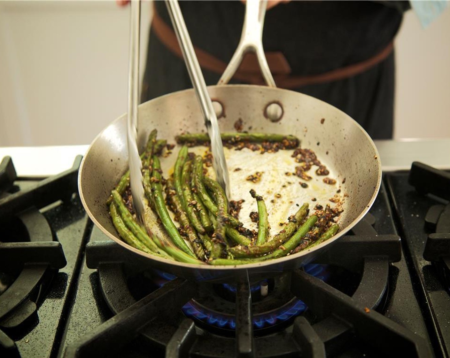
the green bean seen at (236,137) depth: 80 centimeters
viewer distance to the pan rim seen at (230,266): 55 centimeters
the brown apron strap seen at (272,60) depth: 91 centimeters
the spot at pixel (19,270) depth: 62 centimeters
